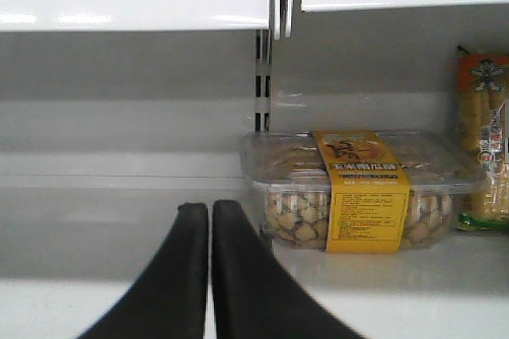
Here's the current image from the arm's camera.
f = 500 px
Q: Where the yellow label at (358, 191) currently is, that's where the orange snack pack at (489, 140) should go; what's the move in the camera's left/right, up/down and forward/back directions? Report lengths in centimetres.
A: left: 16.2 cm / down: 4.5 cm / back: 6.8 cm
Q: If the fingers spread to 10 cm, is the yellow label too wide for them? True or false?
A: false
